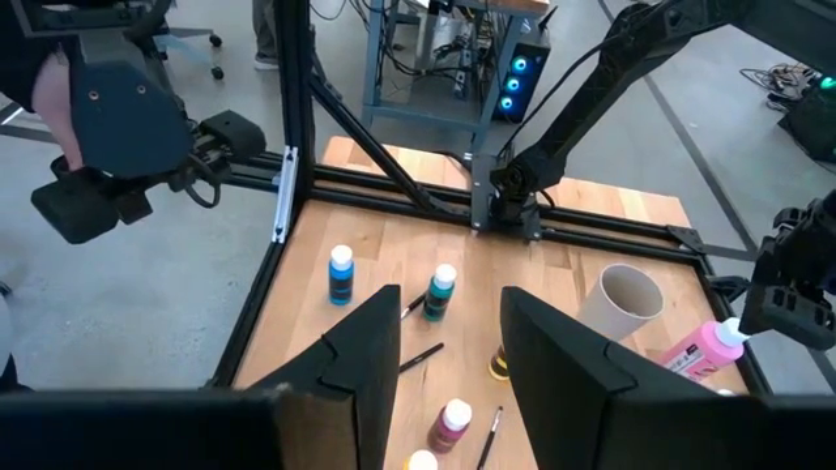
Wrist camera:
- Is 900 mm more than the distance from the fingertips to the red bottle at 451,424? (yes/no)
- yes
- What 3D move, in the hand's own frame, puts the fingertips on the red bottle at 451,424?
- 26 mm right / 287 mm down / 246 mm forward
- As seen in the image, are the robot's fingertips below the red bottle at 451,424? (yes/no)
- no
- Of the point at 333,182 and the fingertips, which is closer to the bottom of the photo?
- the fingertips
